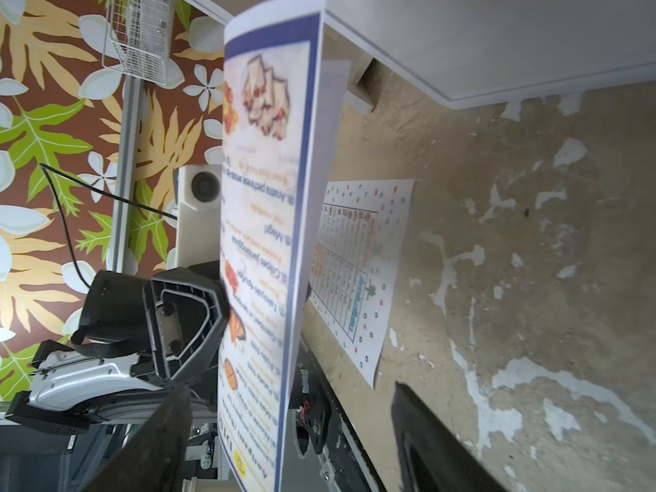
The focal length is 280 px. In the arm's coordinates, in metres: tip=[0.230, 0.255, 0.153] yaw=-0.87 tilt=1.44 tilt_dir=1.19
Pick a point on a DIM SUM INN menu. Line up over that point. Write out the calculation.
DIM SUM INN menu: at (283, 88)
Spot straight below the gripper: (608, 415)
Error right in the image ≈ 0.059 m, after correcting for the viewing angle (in raw pixels, the point is left of the landing spot)
Error up in the image ≈ 0.068 m
Image right, in the arm's axes = (cos(yaw), sin(yaw)) = (cos(-0.87), sin(-0.87)) = (0.645, -0.764)
Image up, in the arm's axes = (-sin(yaw), cos(yaw)) = (0.764, 0.645)
Move = error right × image right + error up × image up = 0.059 × (0.645, -0.764) + 0.068 × (0.764, 0.645) = (0.090, -0.001) m
New position = tip + move = (0.230, 0.255) + (0.090, -0.001) = (0.320, 0.254) m
Distance to move = √(0.090² + (-0.001)²) = 0.090 m
Lined up before moving (within 0.02 m)? 0.090 ≥ 0.02, so no
